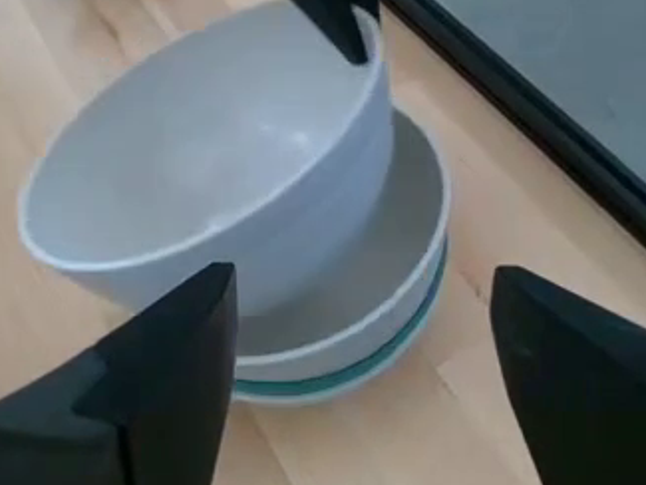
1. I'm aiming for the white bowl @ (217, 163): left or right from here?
Hmm, left.
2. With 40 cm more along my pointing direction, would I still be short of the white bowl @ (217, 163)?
no
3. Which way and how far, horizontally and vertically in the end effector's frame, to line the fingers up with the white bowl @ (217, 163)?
Move 5.0 cm left and 4.1 cm down.
